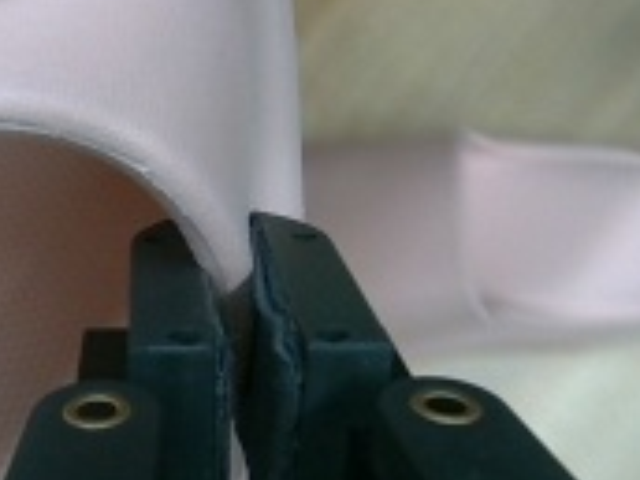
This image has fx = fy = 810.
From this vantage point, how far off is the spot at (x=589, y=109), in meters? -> 0.43m
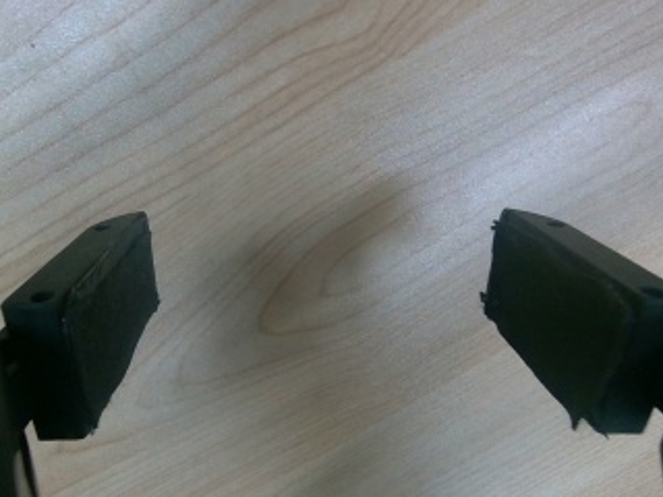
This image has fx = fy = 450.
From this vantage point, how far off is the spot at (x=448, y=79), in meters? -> 0.12m
